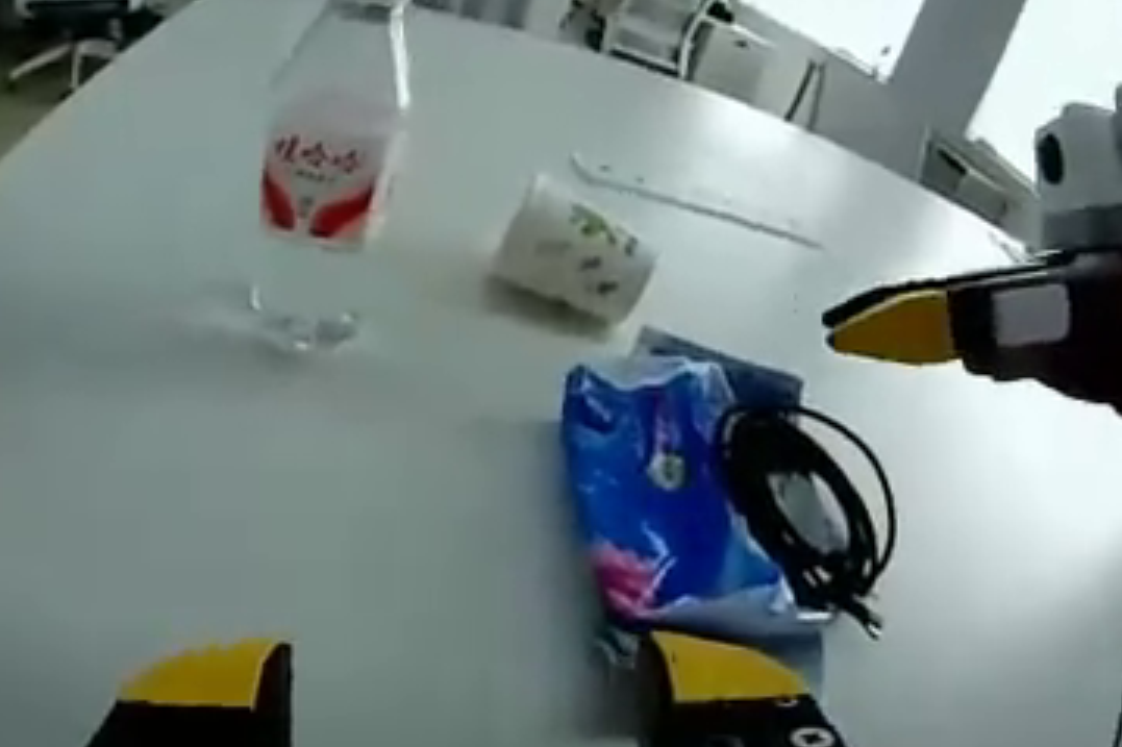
Turn the image upside down: which of the white paper cup at (x=573, y=248) or the blue tissue pack at (x=661, y=473) would now appear higher?
=> The blue tissue pack.
Which would a lidar pulse from the camera bounce back from later: the blue tissue pack at (x=661, y=473) or the thin pale strip at (x=698, y=198)?
=> The thin pale strip.
Is the claim 'the thin pale strip at (x=698, y=198) is nearer the camera than the white paper cup at (x=573, y=248)' true?
=> No.
If a gradient fades the image to black at its bottom edge, which of the blue tissue pack at (x=661, y=473) or the white paper cup at (x=573, y=248) would be dimmed more?
=> The blue tissue pack.
